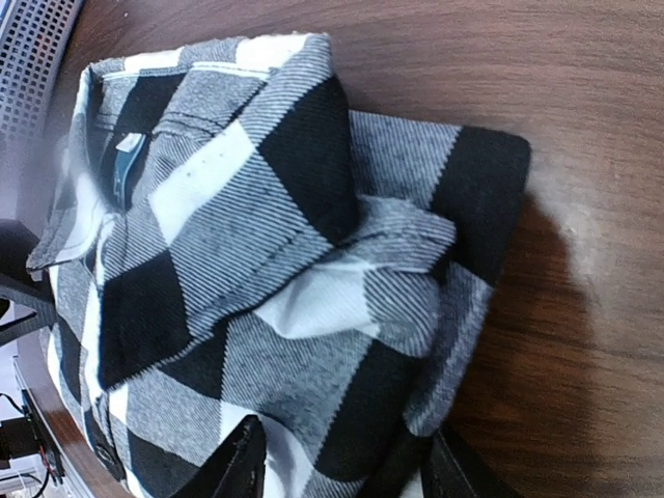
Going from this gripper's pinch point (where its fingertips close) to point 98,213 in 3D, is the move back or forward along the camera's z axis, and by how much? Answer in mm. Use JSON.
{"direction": "forward", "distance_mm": 23}

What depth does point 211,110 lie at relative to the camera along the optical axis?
9.6 centimetres

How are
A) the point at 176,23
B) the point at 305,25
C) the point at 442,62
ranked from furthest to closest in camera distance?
the point at 176,23 > the point at 305,25 > the point at 442,62

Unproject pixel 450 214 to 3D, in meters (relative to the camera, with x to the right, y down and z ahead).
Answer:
(0.025, -0.007, 0.074)

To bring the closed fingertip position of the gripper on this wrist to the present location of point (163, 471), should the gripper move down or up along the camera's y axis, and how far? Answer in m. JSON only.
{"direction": "down", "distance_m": 0.029}

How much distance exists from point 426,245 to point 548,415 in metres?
0.062

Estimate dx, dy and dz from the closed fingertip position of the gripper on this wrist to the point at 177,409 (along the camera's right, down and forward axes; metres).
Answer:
(-0.051, -0.004, 0.002)

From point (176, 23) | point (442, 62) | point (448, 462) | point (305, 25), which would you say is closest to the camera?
point (448, 462)

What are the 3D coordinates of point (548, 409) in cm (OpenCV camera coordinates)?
(5.8, 4.4, 7.7)

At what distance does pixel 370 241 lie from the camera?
0.229ft

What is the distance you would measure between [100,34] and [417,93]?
1.151 feet

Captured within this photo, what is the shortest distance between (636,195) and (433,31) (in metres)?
0.078

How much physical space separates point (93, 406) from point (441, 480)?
0.466ft

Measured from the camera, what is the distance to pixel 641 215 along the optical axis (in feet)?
0.219

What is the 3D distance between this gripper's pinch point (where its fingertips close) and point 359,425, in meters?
0.026

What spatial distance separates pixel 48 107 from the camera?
12.90 inches

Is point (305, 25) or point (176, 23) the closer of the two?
point (305, 25)

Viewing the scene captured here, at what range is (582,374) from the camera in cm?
7.3

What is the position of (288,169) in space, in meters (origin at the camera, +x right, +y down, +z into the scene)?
(-0.010, -0.016, 0.072)

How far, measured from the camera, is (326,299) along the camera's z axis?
2.83 inches

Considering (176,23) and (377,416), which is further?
(176,23)

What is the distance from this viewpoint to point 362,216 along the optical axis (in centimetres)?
7.2

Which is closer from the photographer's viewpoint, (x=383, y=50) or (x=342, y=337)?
(x=342, y=337)

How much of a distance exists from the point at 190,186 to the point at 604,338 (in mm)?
116

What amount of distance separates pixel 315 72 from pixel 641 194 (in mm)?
87

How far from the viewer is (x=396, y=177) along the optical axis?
81mm

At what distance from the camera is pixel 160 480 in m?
0.102
